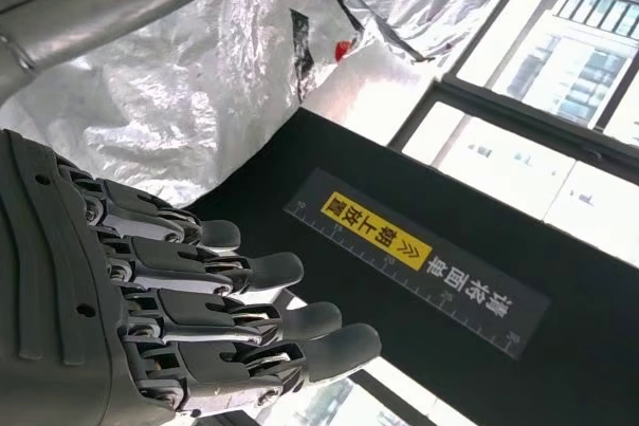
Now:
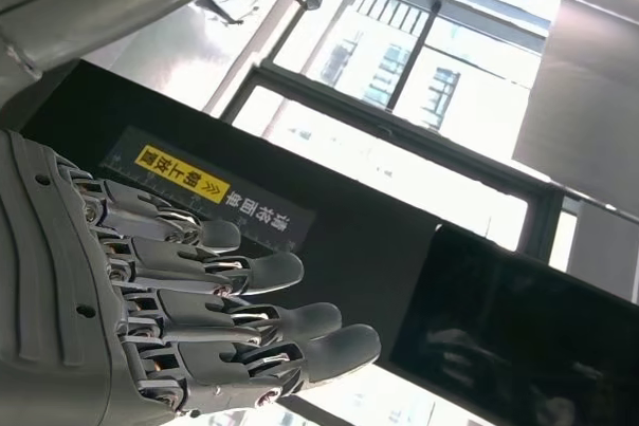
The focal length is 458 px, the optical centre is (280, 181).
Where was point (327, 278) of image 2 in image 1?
[568, 394]
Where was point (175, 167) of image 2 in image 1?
[365, 220]
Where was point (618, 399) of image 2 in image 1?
out of view
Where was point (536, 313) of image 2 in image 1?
out of view
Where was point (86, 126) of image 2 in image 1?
[271, 167]
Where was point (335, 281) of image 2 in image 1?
[581, 401]
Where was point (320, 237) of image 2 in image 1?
[556, 333]
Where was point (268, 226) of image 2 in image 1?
[481, 308]
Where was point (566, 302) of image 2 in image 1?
out of view
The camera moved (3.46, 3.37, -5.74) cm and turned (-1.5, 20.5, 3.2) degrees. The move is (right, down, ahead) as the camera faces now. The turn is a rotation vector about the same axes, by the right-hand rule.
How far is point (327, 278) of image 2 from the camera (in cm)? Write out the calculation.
In image 1: (568, 394)
Lens distortion: small
Corrected for the turn = (568, 394) rotated by (1.5, -20.5, -3.2) degrees = (382, 342)
Shift in y = 342 - 278 = 64 px
Pixels from centre = 342 - 181 = 161 px
Depth = (focal length * move down - pixels from centre * move ahead) / shift = (458 * 3.37 - 161 * (-5.74)) / 64 = (1543.46 - (-924.14)) / 64 = 2467.6 / 64 = 38.6 cm
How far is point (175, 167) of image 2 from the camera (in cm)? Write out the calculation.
In image 1: (365, 220)
Lens distortion: small
Corrected for the turn = (365, 220) rotated by (1.5, -20.5, -3.2) degrees = (201, 208)
Shift in y = 208 - 167 = 41 px
Pixels from centre = 208 - 181 = 27 px
Depth = (focal length * move down - pixels from centre * move ahead) / shift = (458 * 3.37 - 27 * (-5.74)) / 41 = (1543.46 - (-154.98)) / 41 = 1698.44 / 41 = 41.4 cm
